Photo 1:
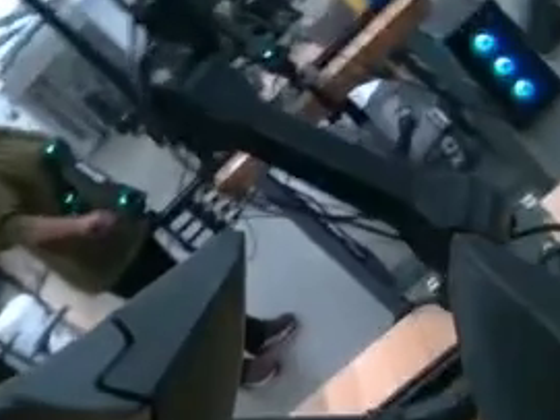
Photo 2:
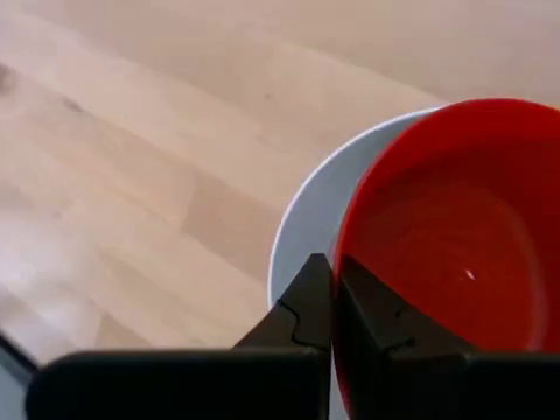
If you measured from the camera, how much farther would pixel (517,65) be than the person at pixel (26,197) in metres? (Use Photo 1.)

0.33 m

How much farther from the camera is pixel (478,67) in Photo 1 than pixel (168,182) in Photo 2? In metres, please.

2.13 m

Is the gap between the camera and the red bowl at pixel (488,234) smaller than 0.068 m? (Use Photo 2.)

no

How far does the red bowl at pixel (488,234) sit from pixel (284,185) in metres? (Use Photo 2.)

0.13 m

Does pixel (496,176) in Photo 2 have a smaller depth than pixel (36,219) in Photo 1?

yes

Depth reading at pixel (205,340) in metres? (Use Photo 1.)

0.08 m

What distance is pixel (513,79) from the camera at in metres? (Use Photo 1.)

2.43 m

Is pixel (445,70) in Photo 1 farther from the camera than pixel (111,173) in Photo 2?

yes

